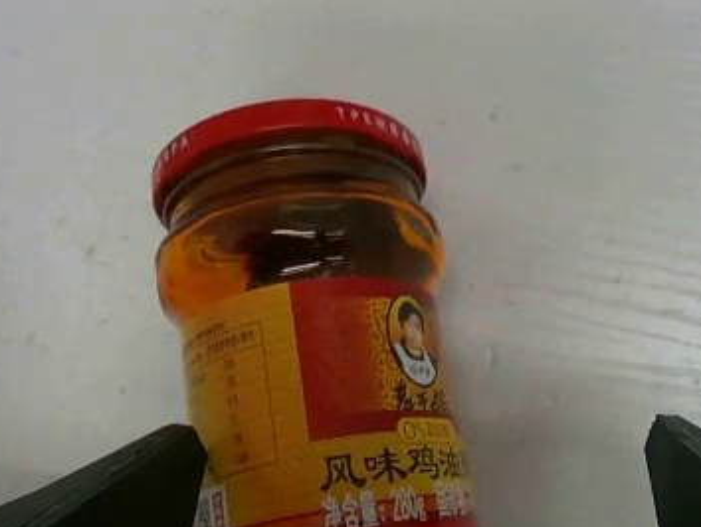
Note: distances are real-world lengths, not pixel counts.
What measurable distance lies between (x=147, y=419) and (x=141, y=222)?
2.34 inches

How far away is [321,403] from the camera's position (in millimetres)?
141

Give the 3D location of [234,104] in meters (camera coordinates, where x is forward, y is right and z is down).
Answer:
(0.245, -0.034, -0.047)

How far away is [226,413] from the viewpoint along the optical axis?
0.483ft

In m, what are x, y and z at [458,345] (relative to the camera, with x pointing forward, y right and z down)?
(0.212, 0.030, 0.023)

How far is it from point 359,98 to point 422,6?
0.03 m

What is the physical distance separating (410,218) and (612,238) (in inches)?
2.78

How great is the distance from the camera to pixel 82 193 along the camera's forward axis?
0.26 metres

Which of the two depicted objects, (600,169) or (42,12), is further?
(42,12)

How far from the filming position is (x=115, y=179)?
0.25 m

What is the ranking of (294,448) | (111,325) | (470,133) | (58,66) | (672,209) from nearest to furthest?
(294,448) → (672,209) → (470,133) → (111,325) → (58,66)

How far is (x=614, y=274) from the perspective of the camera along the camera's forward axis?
7.95 inches

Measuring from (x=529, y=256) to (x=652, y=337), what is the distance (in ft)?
0.13

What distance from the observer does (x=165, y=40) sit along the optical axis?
0.840ft

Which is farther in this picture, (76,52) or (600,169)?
(76,52)

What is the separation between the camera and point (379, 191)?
6.35 inches

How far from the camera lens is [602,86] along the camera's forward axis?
21.1 centimetres

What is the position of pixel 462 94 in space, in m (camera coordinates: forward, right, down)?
(0.223, 0.032, -0.048)

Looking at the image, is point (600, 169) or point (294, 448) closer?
point (294, 448)

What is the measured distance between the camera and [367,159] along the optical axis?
165 millimetres

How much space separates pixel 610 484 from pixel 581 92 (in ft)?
0.35

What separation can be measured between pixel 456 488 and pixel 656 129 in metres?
0.12

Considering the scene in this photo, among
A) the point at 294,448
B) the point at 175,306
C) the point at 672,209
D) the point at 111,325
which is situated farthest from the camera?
the point at 111,325
